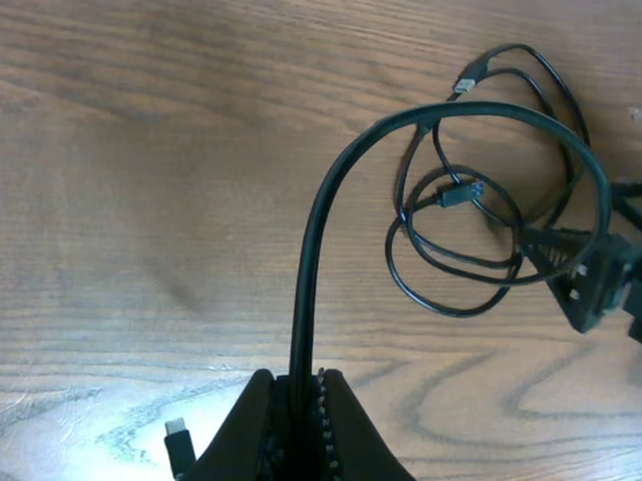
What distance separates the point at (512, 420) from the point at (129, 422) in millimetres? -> 303 millimetres
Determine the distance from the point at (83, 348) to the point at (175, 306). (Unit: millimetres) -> 63 millimetres
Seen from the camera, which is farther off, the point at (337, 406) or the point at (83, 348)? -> the point at (83, 348)
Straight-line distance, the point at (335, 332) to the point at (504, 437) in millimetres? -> 175 millimetres
